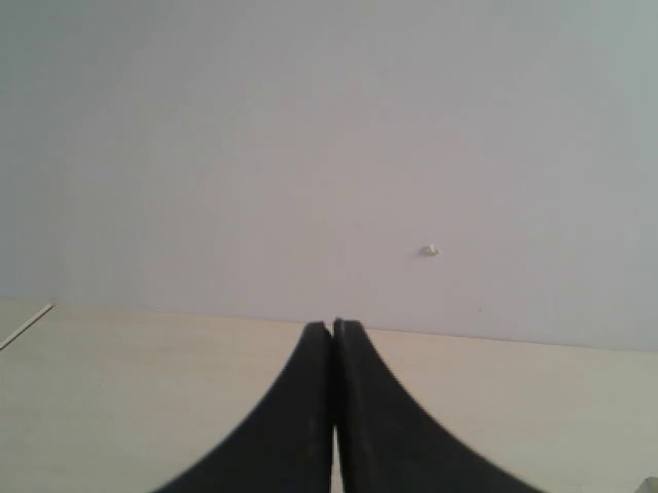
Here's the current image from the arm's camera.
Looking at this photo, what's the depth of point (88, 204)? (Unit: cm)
approximately 68.1 centimeters

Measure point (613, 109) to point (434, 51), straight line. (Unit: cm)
approximately 21.8 centimeters

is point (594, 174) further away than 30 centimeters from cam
yes

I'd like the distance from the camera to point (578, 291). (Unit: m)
approximately 0.684 meters

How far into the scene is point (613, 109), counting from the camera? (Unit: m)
approximately 0.589 meters

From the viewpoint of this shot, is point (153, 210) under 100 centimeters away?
yes

